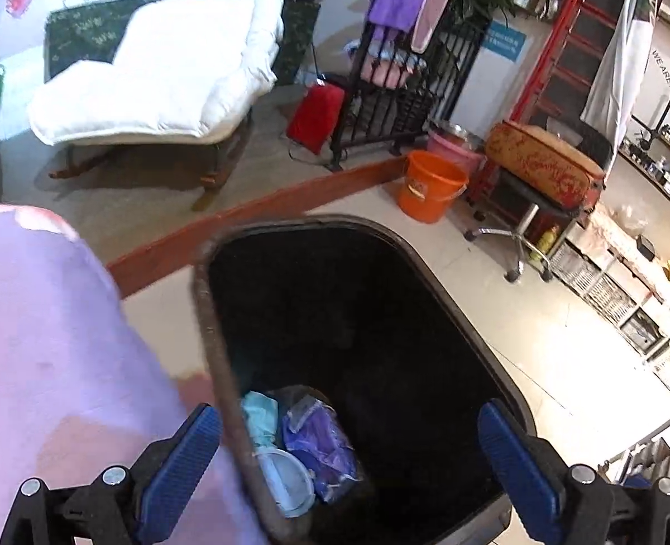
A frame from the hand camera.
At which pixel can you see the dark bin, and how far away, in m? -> (459, 324), 0.27 m
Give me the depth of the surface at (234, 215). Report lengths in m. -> 1.09
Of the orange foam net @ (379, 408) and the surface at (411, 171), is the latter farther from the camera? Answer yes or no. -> Not in view
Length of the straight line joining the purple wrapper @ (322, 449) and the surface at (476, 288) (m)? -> 1.08
